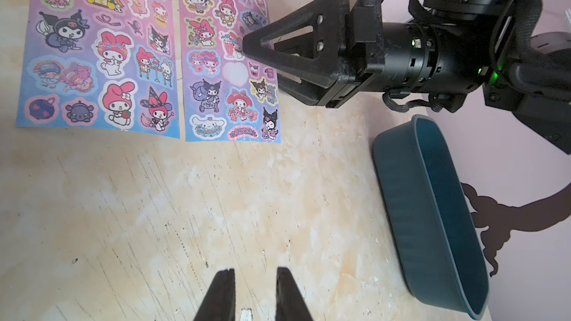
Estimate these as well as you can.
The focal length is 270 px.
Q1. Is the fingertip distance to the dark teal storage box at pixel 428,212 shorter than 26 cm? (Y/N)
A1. N

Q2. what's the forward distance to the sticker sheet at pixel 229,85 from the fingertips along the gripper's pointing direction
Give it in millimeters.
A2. Approx. 159 mm.

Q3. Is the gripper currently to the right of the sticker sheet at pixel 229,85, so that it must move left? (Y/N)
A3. Y

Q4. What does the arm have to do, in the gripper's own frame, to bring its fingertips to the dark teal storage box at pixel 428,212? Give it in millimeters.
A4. 218 mm to the right; 139 mm down; 188 mm forward.

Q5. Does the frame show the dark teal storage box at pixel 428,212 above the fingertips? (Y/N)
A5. Y.

